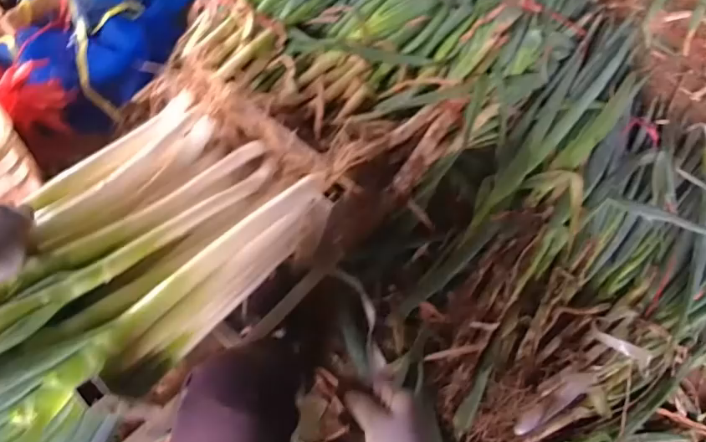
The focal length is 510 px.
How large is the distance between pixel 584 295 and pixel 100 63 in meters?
1.009

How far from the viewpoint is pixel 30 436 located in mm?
365

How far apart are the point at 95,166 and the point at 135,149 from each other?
0.176ft

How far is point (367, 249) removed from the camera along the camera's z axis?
2.856 feet

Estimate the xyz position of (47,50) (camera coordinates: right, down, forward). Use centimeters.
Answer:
(-60.5, -33.5, 85.6)

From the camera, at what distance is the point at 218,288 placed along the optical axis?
21.04 inches

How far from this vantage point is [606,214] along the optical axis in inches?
35.70

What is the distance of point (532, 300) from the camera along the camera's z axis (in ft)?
2.769

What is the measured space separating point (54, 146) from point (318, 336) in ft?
2.013

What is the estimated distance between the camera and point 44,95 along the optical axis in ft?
2.667

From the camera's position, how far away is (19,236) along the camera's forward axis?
0.407 metres

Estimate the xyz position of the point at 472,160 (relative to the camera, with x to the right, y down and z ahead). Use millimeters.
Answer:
(236, -109, 983)

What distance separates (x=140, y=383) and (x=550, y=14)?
102.4 cm

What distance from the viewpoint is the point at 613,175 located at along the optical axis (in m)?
0.924

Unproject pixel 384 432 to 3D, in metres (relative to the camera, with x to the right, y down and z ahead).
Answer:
(0.038, 0.195, 0.451)

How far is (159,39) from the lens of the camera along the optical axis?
942mm
